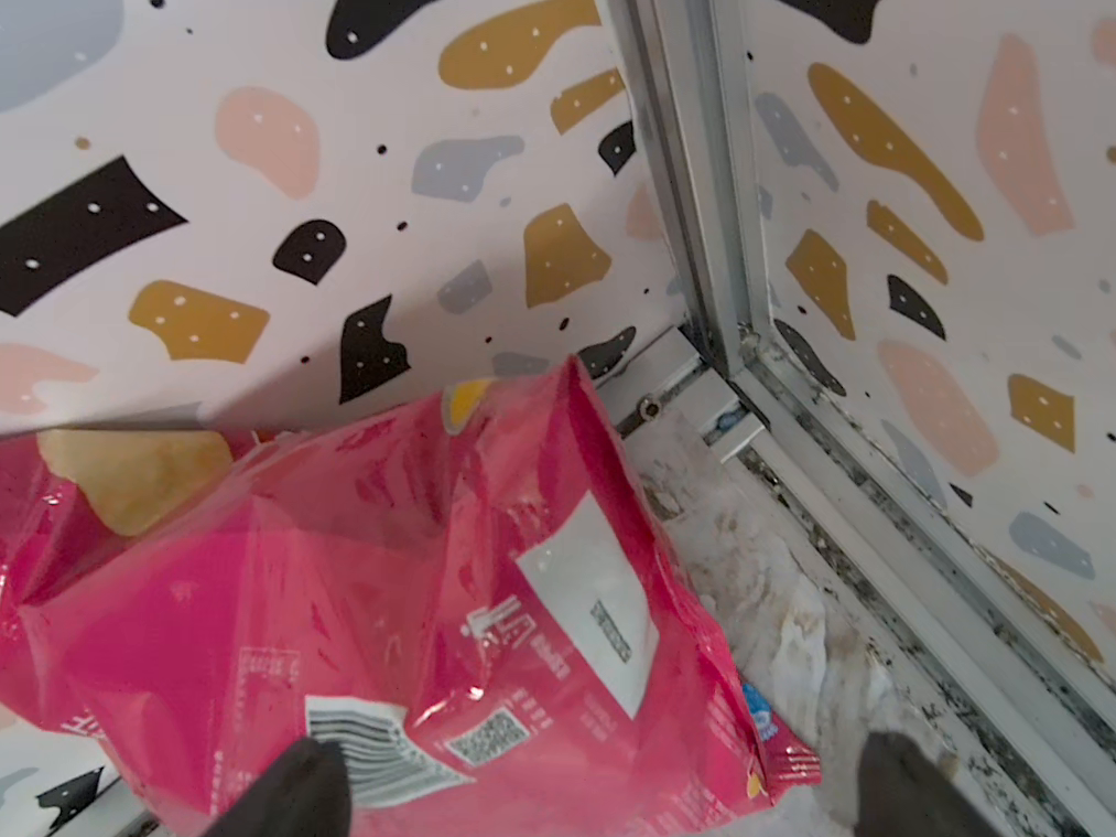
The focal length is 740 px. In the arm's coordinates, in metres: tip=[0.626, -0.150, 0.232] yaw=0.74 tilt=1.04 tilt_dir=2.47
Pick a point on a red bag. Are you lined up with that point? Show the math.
Red bag: pixel (540, 680)
Going straight down, the gripper lands at: (757, 820)
Gap right in the image ≈ -0.027 m
Gap up in the image ≈ 0.019 m
Image right, in the arm's axes = (cos(yaw), sin(yaw)) = (cos(0.74), sin(0.74)) = (0.738, 0.674)
Image up, in the arm's axes = (-sin(yaw), cos(yaw)) = (-0.674, 0.738)
Move = gap right × image right + gap up × image up = -0.027 × (0.738, 0.674) + 0.019 × (-0.674, 0.738) = (-0.033, -0.004) m
Target = tip + move = (0.626, -0.150) + (-0.033, -0.004) = (0.593, -0.154) m
Length of the move = √((-0.033)² + (-0.004)²) = 0.033 m
Lined up (within 0.02 m)? 0.033 ≥ 0.02, so no
